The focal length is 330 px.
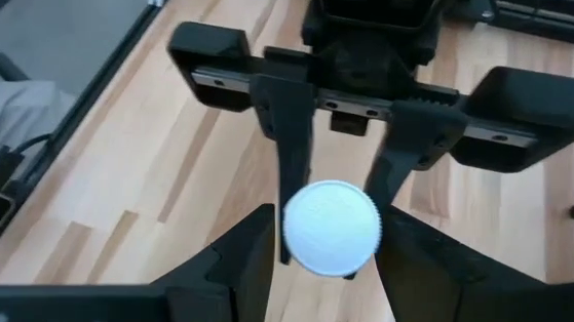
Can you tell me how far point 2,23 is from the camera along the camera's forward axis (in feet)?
5.09

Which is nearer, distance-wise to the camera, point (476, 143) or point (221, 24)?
point (476, 143)

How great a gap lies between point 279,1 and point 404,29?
14.31 inches

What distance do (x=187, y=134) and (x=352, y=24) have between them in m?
0.26

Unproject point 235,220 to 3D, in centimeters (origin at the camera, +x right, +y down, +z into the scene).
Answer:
(-5.0, 5.8, 32.4)

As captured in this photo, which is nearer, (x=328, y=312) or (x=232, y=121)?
(x=328, y=312)

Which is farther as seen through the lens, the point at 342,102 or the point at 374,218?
the point at 342,102

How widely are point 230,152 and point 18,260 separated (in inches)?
8.56

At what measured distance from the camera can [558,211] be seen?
1.073 ft

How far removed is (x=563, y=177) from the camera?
0.34 m

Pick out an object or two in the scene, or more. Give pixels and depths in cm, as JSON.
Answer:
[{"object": "white cap", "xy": [331, 229], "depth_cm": 9.2}]

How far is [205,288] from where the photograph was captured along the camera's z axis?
5.7cm

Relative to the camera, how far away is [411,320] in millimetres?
76

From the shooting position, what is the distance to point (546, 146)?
144 mm

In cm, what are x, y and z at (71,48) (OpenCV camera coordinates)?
(-95.6, -49.8, 148.0)

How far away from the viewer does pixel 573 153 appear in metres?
0.35

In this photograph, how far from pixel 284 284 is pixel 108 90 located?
11.73 inches

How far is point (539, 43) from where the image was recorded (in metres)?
0.43
